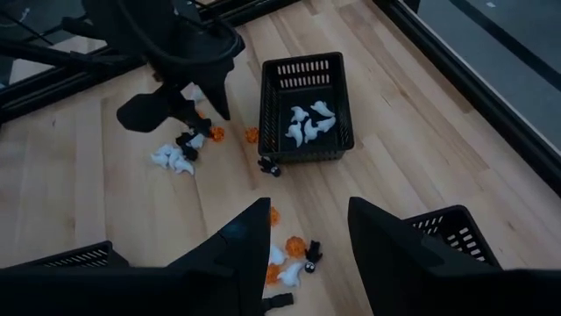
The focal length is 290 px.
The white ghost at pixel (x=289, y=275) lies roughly 23.0 centimetres from the fingertips.
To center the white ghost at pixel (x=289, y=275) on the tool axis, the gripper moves 0.5 centimetres to the left and 17.3 centimetres down.
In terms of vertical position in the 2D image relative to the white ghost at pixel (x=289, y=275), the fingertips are further up.
